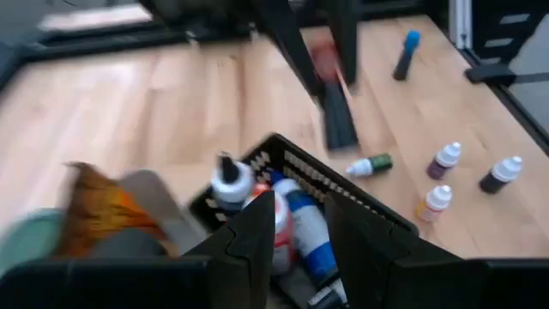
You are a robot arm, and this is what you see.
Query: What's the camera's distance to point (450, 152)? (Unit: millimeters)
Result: 257 millimeters
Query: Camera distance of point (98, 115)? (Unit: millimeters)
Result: 397 millimeters
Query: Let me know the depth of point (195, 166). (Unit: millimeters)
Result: 328 millimeters
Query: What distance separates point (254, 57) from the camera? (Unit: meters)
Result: 0.45 meters
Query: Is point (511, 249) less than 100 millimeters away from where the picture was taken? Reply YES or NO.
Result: NO
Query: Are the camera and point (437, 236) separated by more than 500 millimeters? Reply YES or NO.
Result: NO
